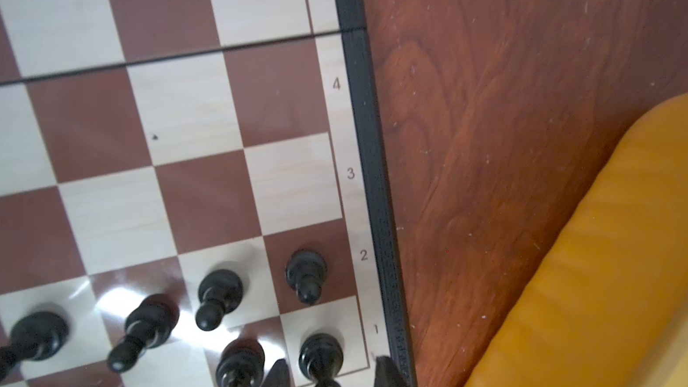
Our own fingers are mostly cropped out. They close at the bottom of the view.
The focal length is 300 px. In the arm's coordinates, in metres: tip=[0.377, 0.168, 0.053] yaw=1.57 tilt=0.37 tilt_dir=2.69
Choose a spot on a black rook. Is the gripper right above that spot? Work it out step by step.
Black rook: pixel (322, 356)
Going straight down, the gripper lands at: (318, 330)
Gap right in the image ≈ 0.001 m
Gap up in the image ≈ -0.007 m
Image right, in the arm's axes = (cos(yaw), sin(yaw)) = (cos(1.57), sin(1.57)) = (0.001, 1.000)
Image up, in the arm's axes = (-sin(yaw), cos(yaw)) = (-1.000, 0.001)
Move = gap right · image right + gap up · image up = 0.001 · (0.001, 1.000) + (-0.007) · (-1.000, 0.001) = (0.007, 0.001) m
New position = tip + move = (0.377, 0.168) + (0.007, 0.001) = (0.384, 0.169) m
Length of the move = √(0.007² + 0.001²) = 0.007 m
Lined up (within 0.02 m)? 0.007 < 0.02, so yes
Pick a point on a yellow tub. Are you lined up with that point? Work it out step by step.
Yellow tub: pixel (613, 314)
Going straight down, the gripper lands at: (318, 330)
Gap right in the image ≈ 0.100 m
Gap up in the image ≈ 0.013 m
Image right, in the arm's axes = (cos(yaw), sin(yaw)) = (cos(1.57), sin(1.57)) = (0.001, 1.000)
Image up, in the arm's axes = (-sin(yaw), cos(yaw)) = (-1.000, 0.001)
Move = gap right · image right + gap up · image up = 0.100 · (0.001, 1.000) + 0.013 · (-1.000, 0.001) = (-0.013, 0.100) m
New position = tip + move = (0.377, 0.168) + (-0.013, 0.100) = (0.364, 0.268) m
Length of the move = √((-0.013)² + 0.100²) = 0.101 m
Lined up (within 0.02 m)? 0.101 ≥ 0.02, so no
